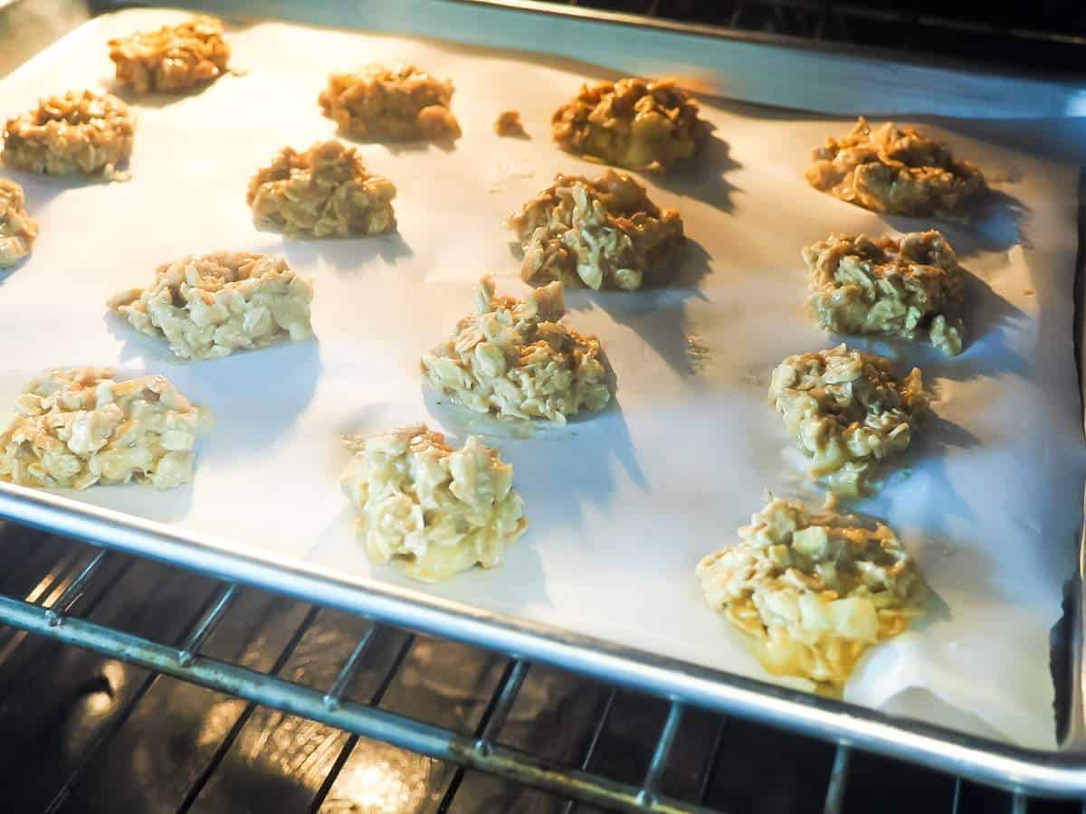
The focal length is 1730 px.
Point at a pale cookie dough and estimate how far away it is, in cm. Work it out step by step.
Pixel: (813, 590)
Endpoints: (697, 574), (921, 607)
Apparent span = sqrt((921 - 697)^2 + (607 - 574)^2) = 226 px
True span: about 5.2 cm
Depth = focal length * true span / apparent span = 1730 * 5.2 / 226 = 39.8 cm
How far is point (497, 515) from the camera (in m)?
0.421
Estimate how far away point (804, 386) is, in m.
0.456
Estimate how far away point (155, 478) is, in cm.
43.6
